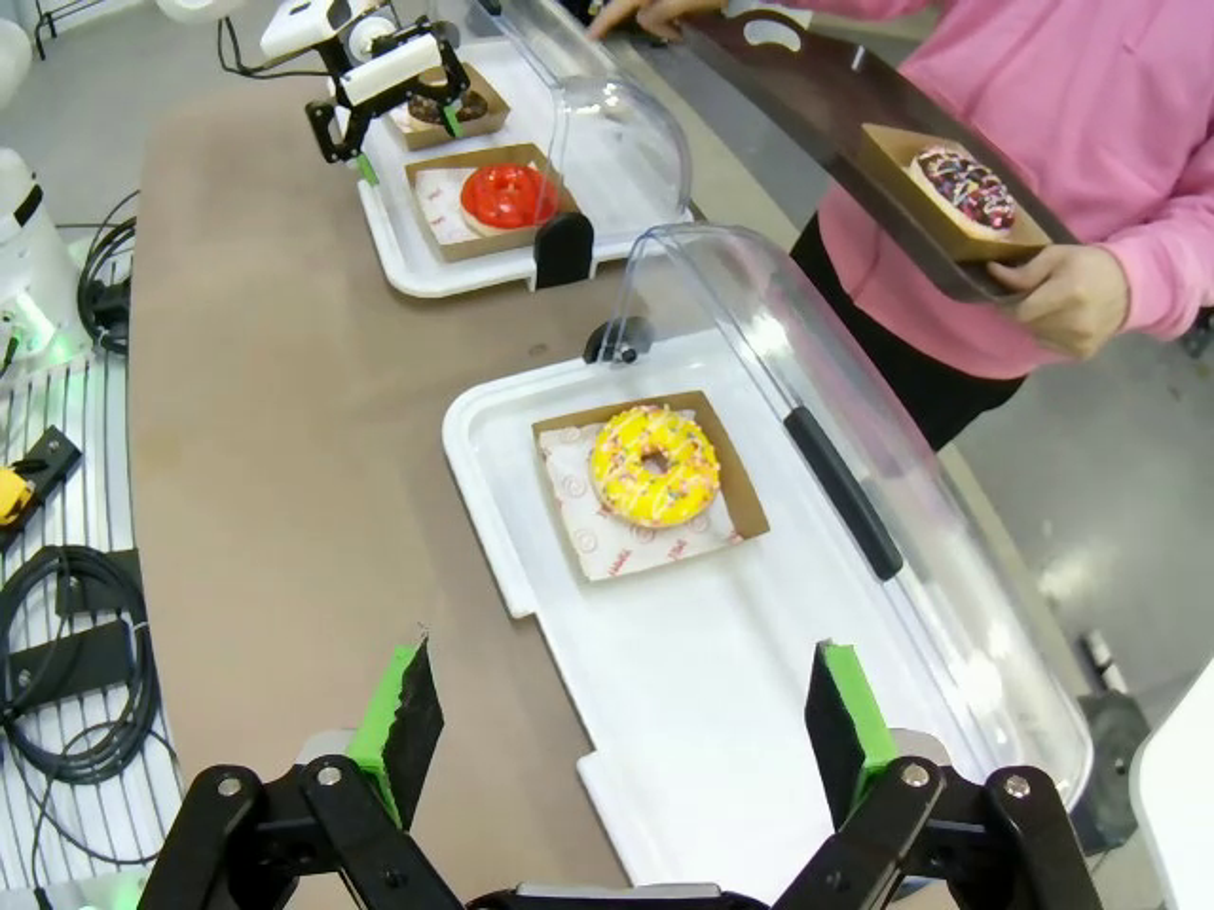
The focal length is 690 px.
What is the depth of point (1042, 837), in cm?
7.1
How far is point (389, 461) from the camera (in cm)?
50.1
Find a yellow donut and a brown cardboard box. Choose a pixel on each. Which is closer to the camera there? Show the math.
Yellow donut: pixel (668, 497), depth ≈ 48.3 cm
Brown cardboard box: pixel (524, 152), depth ≈ 66.7 cm
Compare the depths: 48.3 < 66.7
Closer: yellow donut
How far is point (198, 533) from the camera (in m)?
0.45
